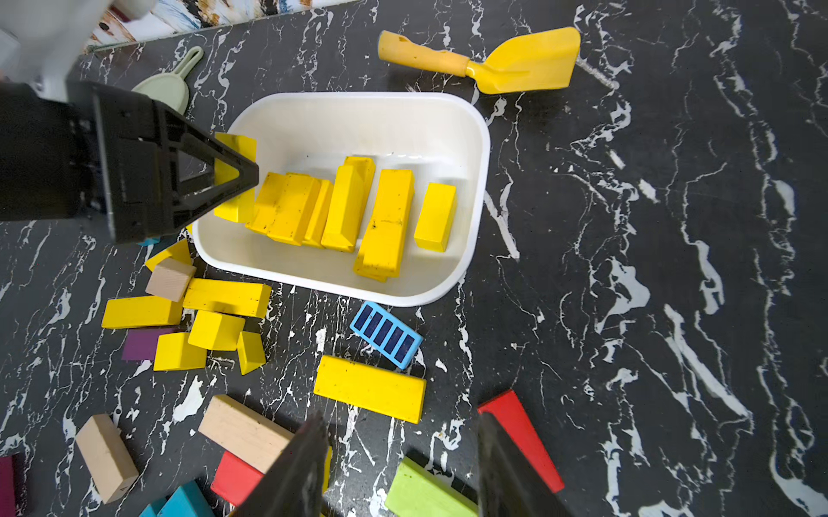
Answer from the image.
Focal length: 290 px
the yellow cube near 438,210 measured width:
2.8 centimeters
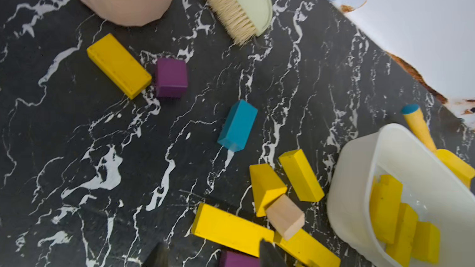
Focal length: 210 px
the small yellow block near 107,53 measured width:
3.1 centimeters
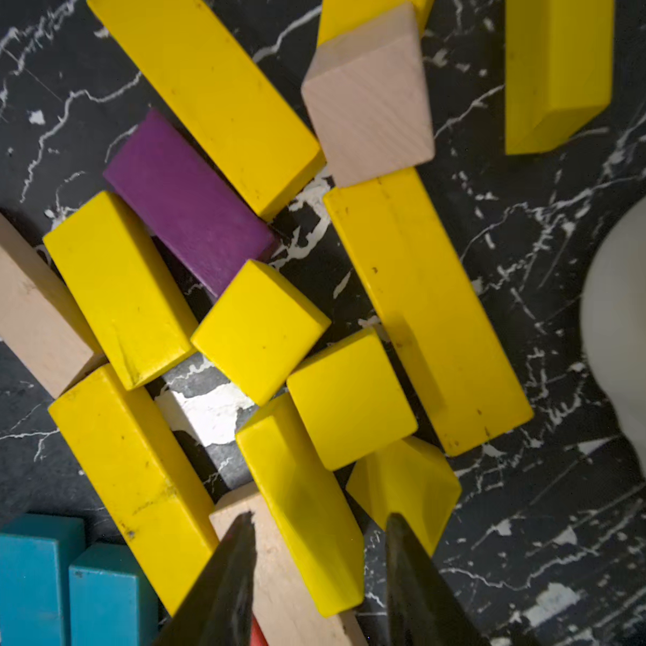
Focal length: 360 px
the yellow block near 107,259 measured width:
3.3 centimeters
